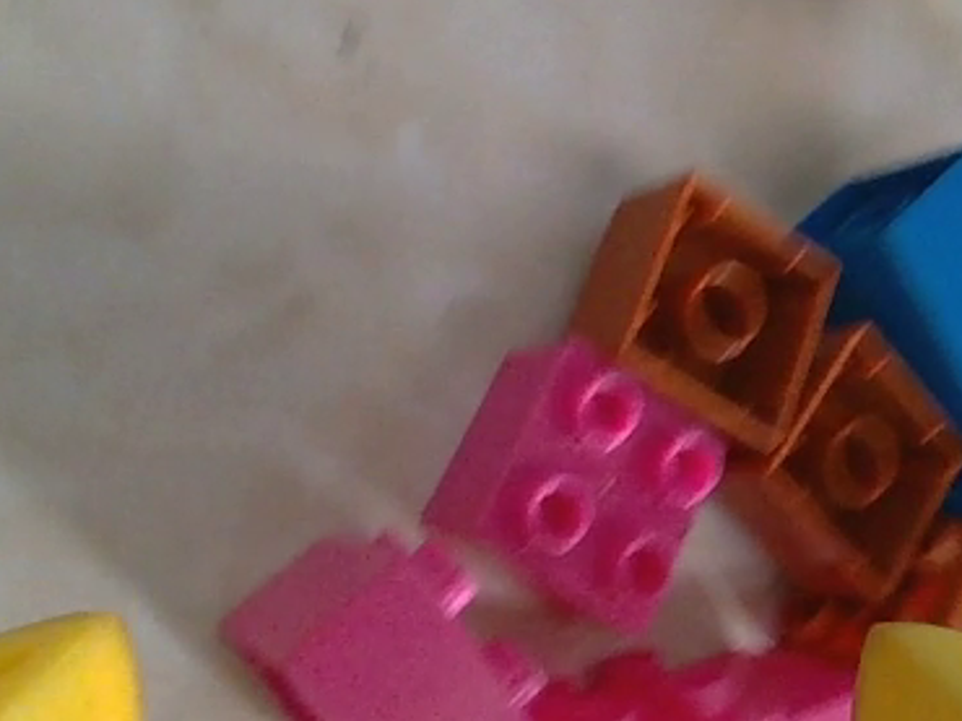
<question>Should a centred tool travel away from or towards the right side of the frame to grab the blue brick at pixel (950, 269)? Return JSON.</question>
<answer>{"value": "towards"}</answer>
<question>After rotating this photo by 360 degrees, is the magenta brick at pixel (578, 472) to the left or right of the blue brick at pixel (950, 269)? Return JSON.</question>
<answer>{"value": "left"}</answer>
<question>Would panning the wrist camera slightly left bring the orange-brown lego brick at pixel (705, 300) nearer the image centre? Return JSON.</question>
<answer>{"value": "no"}</answer>
